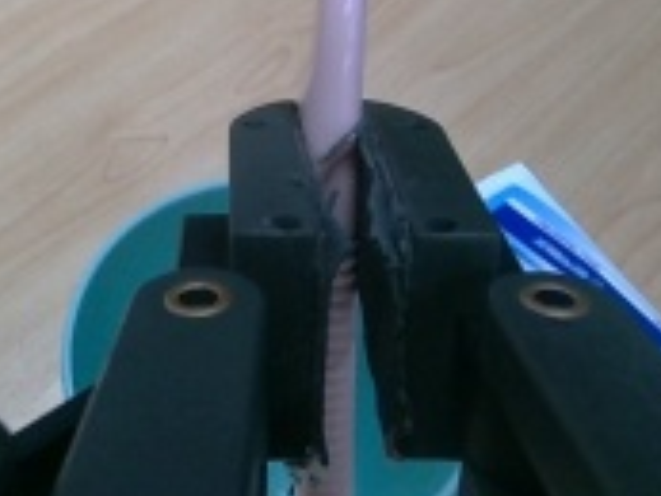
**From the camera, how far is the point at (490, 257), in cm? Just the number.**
8.6

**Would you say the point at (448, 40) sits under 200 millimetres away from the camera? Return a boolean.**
False

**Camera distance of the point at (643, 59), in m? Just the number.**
0.398

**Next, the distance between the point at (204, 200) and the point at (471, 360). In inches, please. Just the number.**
4.6

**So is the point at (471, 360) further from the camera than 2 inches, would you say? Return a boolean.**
True

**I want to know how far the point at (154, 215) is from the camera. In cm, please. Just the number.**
18.4

